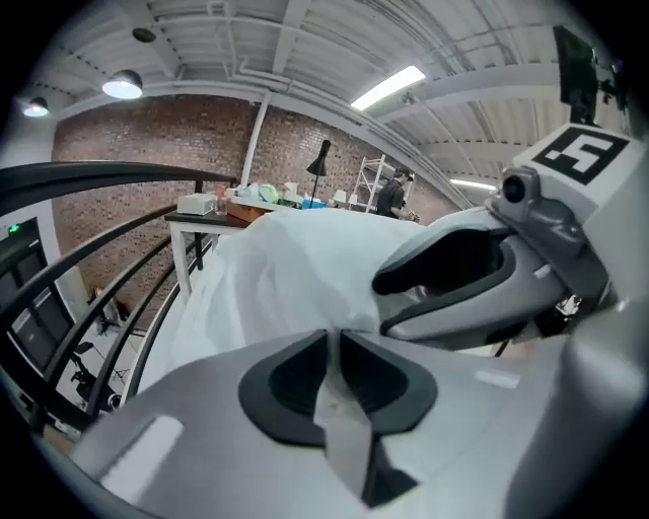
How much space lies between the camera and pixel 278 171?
96.20 inches

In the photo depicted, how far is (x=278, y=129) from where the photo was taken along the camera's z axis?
6.987 feet

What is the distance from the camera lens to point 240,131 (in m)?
1.924

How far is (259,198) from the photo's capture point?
68.5 centimetres

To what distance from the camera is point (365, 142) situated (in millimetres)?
2759

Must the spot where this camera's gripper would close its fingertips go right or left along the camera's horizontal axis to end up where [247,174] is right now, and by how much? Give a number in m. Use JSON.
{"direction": "left", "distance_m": 1.318}

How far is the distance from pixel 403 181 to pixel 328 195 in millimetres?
1573

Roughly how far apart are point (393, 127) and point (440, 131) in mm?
993

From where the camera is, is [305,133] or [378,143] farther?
[378,143]

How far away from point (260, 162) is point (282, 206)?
2.278 meters

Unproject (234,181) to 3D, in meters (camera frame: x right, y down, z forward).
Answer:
(-1.540, -1.223, 2.150)

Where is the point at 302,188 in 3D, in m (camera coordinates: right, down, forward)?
(-0.486, -1.285, 2.725)

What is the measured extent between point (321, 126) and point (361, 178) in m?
1.321

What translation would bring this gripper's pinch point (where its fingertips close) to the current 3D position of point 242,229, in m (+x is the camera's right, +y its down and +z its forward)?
(-0.418, -0.181, 0.564)

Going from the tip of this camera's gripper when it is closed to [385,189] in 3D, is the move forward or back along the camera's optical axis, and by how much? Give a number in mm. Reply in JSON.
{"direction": "forward", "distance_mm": 1699}

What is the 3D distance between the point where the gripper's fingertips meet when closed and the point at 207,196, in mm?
981

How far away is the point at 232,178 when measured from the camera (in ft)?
6.509

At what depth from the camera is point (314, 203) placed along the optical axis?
1.097 metres

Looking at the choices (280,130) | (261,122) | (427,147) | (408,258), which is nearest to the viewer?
(408,258)

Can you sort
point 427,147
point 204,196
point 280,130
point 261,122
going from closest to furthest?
1. point 204,196
2. point 261,122
3. point 280,130
4. point 427,147

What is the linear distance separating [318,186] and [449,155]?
2913 millimetres

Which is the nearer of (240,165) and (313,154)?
(240,165)

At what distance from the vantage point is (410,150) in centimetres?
281.0

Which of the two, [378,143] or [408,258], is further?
[378,143]

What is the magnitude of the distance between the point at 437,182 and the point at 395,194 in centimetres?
362.9

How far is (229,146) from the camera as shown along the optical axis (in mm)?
1962

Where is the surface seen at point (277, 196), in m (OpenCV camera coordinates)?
(-0.268, -0.315, 0.751)
